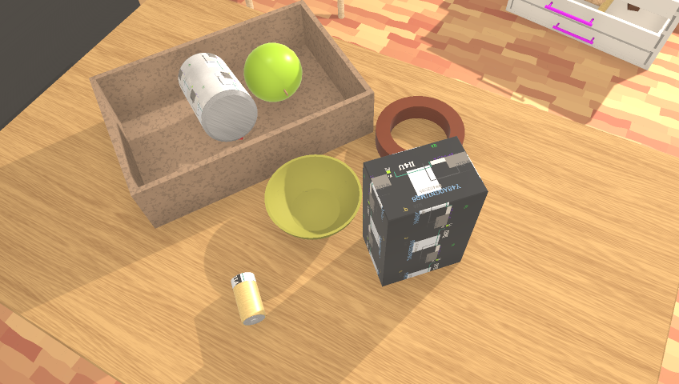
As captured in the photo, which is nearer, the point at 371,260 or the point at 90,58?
the point at 371,260

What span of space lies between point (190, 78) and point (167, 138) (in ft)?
0.348

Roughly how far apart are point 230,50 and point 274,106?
101mm

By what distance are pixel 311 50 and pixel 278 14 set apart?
75 mm

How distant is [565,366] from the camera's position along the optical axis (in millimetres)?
508

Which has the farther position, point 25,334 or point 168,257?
point 25,334

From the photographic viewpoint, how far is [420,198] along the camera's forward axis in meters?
0.443

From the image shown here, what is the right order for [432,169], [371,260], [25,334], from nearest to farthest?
[432,169] → [371,260] → [25,334]

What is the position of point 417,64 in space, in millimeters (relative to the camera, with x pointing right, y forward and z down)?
(314, 2052, -514)

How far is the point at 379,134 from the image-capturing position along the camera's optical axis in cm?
64.2

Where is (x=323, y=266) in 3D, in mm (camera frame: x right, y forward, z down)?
(-19, 575, 85)

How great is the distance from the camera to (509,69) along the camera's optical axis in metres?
2.019

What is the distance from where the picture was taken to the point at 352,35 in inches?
84.85

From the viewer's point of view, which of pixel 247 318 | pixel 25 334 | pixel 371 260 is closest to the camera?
pixel 247 318

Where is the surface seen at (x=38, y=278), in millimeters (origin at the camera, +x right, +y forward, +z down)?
(-343, 581, 98)

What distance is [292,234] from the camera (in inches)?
21.87

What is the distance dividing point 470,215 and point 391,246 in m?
0.079

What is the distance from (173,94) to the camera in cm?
71.8

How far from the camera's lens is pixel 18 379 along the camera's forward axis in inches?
57.12

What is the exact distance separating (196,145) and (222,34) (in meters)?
0.153

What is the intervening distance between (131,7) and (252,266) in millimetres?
663

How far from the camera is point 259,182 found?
0.639 metres
